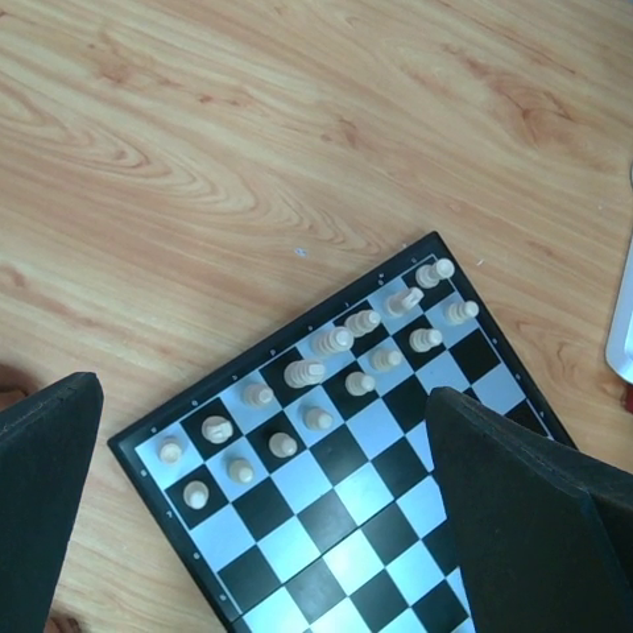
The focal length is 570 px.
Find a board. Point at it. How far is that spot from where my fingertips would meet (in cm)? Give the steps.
Where the fingertips would meet: at (260, 393), depth ≈ 14.9 cm
Board: at (317, 553), depth ≈ 37.7 cm
Forward = object depth - fingertip depth = 37.7 - 14.9 = 22.8 cm
Right of the fingertips ≈ 3.7 cm
Down from the fingertips ≈ 13.5 cm
Distance = sqrt(forward^2 + right^2 + down^2) = sqrt(22.8^2 + 3.7^2 + 13.5^2) = 26.8 cm
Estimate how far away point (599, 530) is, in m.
0.071
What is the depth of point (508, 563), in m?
0.097
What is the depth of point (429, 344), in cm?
39.0
